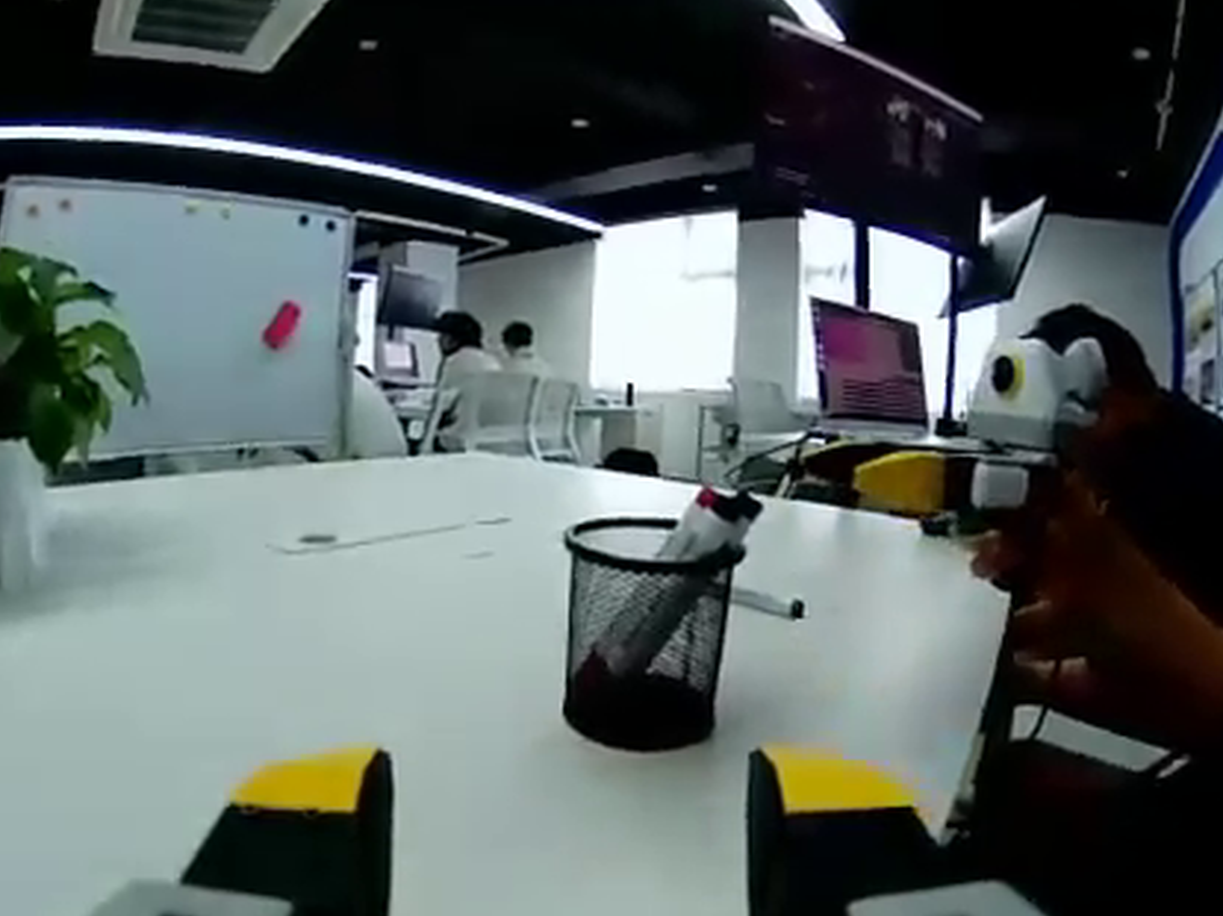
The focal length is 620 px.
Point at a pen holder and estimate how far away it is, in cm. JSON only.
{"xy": [646, 617], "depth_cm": 27.2}
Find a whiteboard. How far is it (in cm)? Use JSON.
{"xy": [201, 269], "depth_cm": 117.6}
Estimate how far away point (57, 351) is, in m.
0.408
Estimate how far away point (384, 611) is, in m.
0.455
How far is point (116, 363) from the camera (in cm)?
50.0
